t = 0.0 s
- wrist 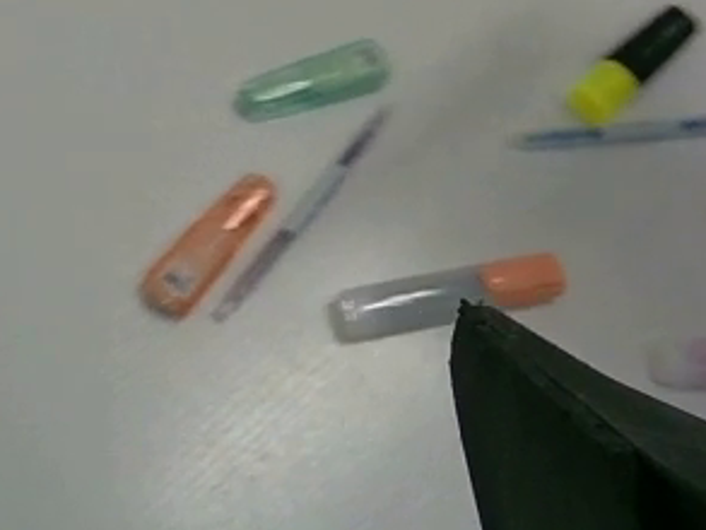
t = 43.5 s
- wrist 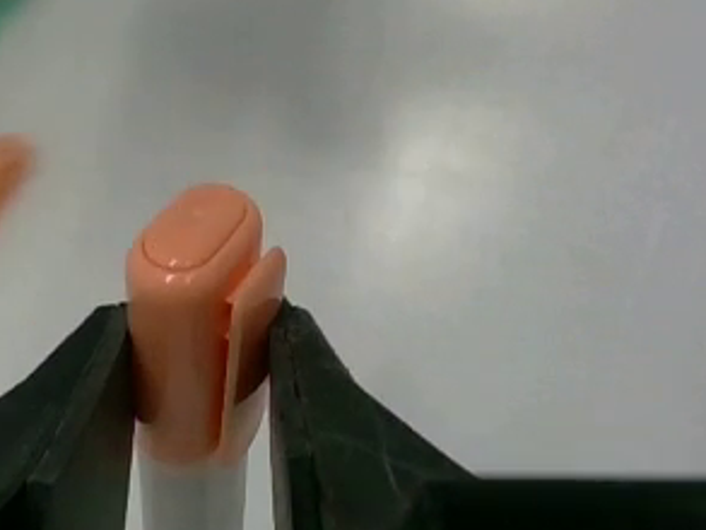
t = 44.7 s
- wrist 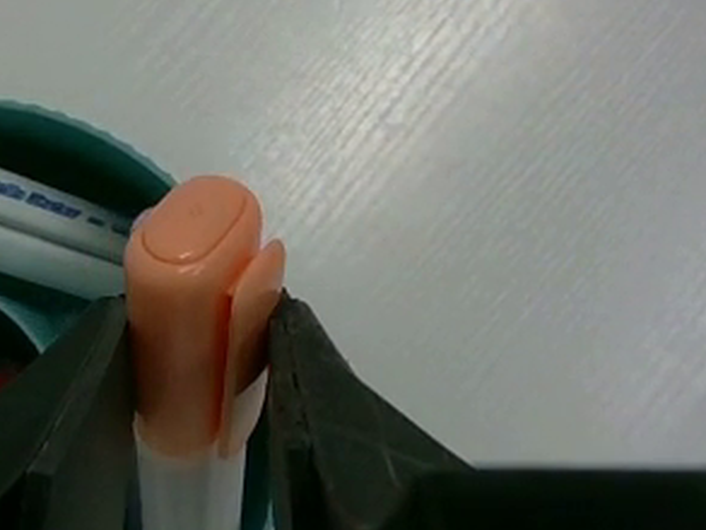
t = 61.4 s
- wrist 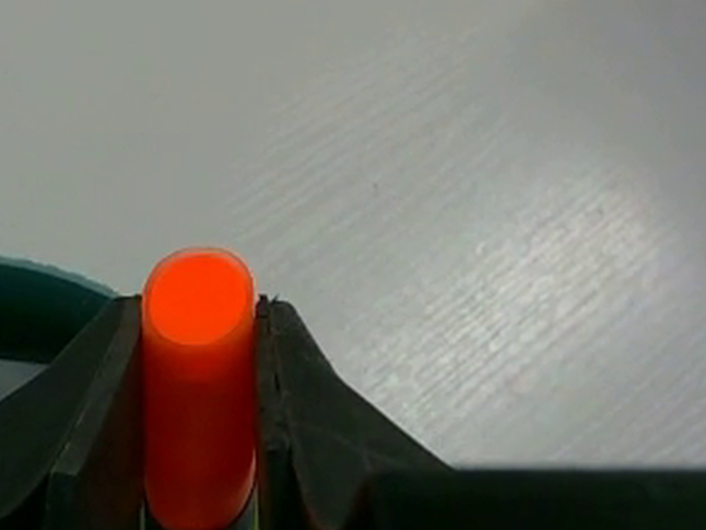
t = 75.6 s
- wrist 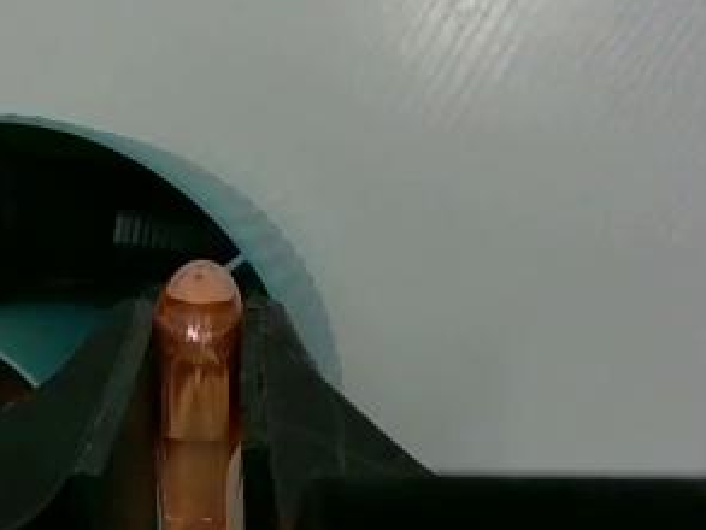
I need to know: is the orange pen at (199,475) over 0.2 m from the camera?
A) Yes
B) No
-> B
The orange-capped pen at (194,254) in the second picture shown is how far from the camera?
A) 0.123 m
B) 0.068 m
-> A
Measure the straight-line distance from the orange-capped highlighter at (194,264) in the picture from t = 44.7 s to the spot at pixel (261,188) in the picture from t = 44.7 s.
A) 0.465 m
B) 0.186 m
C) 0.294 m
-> B
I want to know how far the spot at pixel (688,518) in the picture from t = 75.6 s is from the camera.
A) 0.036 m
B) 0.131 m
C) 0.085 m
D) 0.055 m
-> A
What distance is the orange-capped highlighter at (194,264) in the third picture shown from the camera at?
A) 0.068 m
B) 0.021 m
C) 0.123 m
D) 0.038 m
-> C
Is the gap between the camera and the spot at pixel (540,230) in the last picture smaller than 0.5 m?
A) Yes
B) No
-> A
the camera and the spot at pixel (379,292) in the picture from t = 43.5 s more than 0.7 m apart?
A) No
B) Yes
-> A
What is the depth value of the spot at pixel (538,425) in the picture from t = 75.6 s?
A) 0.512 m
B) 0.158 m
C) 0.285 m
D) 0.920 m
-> C
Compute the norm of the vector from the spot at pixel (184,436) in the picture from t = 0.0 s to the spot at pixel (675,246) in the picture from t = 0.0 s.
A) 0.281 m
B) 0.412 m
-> A
